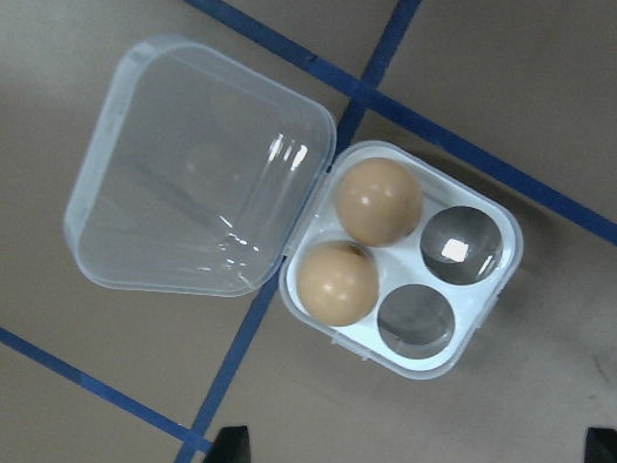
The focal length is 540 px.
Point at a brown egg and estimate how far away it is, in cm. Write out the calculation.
Location: (381, 199)
Edges: (347, 171), (409, 233)
Size in pixels = √((409 − 347)² + (233 − 171)²) = 88 px
Actual size ≈ 3.9 cm
Depth = focal length × actual size / size in pixels = 540 × 3.9 / 88 = 23.9 cm
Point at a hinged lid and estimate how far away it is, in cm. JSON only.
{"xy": [208, 155], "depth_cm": 30.0}
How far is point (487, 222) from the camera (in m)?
0.28
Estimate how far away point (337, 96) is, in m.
0.29
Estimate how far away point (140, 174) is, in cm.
30.1
